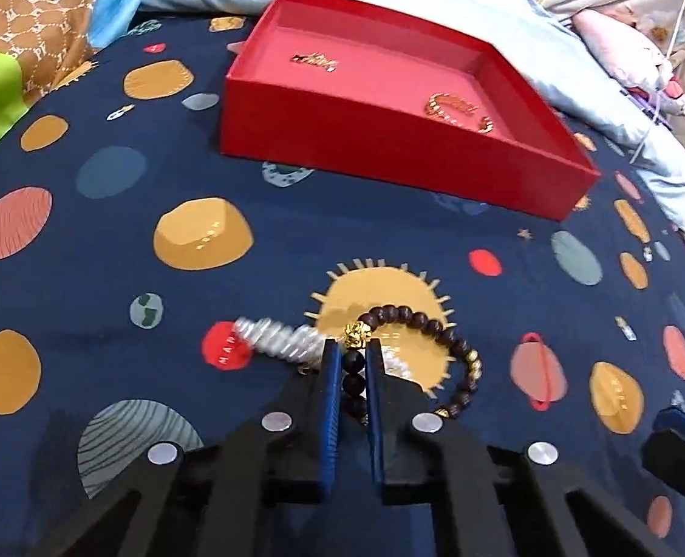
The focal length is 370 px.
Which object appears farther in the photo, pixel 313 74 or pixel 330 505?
pixel 313 74

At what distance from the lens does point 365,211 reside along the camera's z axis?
0.196 meters

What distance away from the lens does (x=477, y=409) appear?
147 mm

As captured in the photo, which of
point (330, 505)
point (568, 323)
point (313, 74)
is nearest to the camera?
point (330, 505)

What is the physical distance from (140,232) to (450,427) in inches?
5.88

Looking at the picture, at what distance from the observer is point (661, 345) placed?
0.203 meters

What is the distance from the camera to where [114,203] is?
0.517 ft

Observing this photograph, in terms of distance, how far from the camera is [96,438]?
0.102m

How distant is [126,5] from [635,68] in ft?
3.860

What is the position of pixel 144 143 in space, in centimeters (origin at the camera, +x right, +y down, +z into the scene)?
(-11.6, -7.6, 18.5)

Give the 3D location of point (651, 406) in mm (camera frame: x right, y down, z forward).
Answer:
(197, 87, 169)

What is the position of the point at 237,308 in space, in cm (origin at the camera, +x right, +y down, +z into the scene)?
(-4.2, 1.2, 14.6)

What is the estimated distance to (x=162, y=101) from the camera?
21.1 centimetres

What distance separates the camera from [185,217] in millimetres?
165

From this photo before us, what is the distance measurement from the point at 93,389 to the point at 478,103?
14.89 inches

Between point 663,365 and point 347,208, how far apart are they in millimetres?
252

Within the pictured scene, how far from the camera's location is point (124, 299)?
134mm

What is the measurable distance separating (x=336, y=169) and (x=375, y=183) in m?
0.024

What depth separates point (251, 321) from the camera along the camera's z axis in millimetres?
144

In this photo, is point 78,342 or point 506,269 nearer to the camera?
point 78,342

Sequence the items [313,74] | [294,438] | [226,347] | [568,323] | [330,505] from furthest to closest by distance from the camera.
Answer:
[313,74] → [568,323] → [226,347] → [330,505] → [294,438]

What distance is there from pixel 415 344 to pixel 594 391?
113mm
